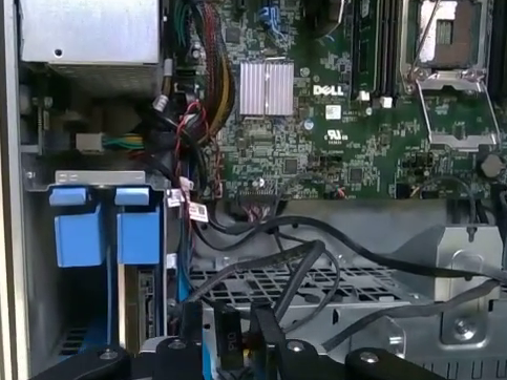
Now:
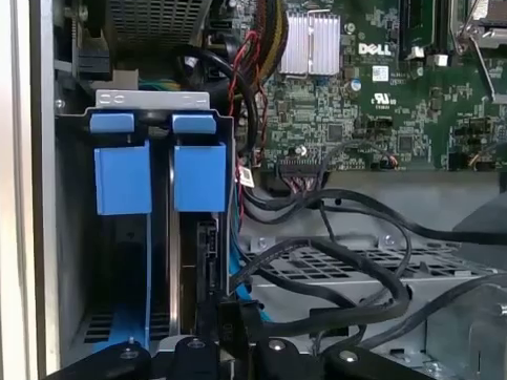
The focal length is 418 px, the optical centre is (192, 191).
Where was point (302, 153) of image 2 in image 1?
[261, 184]
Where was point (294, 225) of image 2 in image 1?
[255, 245]
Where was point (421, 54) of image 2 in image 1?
[367, 97]
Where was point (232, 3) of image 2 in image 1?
[195, 54]
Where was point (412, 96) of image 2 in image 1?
[362, 132]
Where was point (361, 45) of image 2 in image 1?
[316, 87]
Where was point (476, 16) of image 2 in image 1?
[423, 58]
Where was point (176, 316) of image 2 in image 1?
[123, 340]
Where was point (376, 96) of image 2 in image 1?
[329, 132]
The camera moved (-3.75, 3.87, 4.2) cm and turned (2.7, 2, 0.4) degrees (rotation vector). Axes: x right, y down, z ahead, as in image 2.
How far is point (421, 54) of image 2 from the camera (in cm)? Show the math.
Same point in image 1: (367, 97)
Lens distortion: small
Without the rotation = (367, 97) rotated by (-2.7, -2, -0.4) degrees = (348, 117)
Shift in x = 348 - 421 = -73 px
Pixels from centre = 348 - 192 = 156 px
Depth = (focal length * move right - pixels from centre * move ahead) / shift = (418 * (-3.75) - 156 * 4.2) / (-73) = (-1567.5 - 655.2) / (-73) = -2222.7 / (-73) = 30.4 cm
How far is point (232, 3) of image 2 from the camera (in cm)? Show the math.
Same point in image 1: (195, 54)
Lens distortion: small
Without the rotation = (195, 54) rotated by (-2.7, -2, -0.4) degrees = (180, 75)
Shift in y = 75 - 3 = 72 px
Pixels from centre = 75 - 191 = -116 px
Depth = (focal length * move down - pixels from centre * move ahead) / shift = (418 * 3.87 - (-116) * 4.2) / 72 = (1617.66 - (-487.2)) / 72 = 2104.86 / 72 = 29.2 cm
